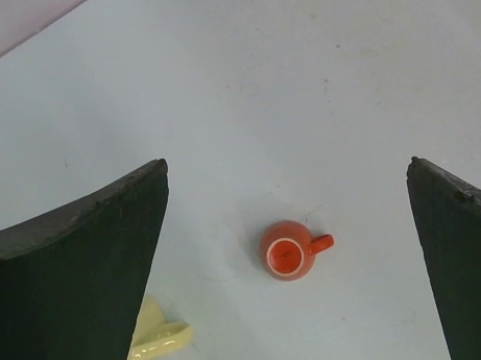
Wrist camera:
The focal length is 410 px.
If the photo were rotated a quarter turn counterclockwise, would the handle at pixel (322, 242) end up nearer the bottom or top?
(a) top
(b) bottom
Answer: (a)
Which side of the handle would you tap to send it away from the middle of the picture, left or right?
(a) left
(b) right
Answer: (a)
